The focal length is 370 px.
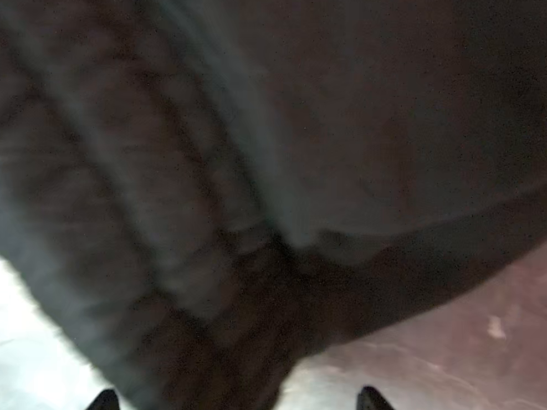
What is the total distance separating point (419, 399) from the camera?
0.450 feet

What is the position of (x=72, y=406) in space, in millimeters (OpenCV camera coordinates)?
(-75, 70, 131)

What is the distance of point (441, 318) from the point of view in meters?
0.135

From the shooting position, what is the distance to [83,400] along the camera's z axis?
0.429ft

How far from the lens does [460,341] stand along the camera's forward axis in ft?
0.446

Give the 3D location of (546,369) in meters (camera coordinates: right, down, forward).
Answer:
(0.091, 0.052, 0.139)

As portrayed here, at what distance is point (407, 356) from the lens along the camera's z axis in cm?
13.5

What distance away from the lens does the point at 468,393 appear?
138 millimetres

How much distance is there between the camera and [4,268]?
125 millimetres

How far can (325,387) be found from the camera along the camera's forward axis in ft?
0.443

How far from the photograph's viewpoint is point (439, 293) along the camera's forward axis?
0.434 feet
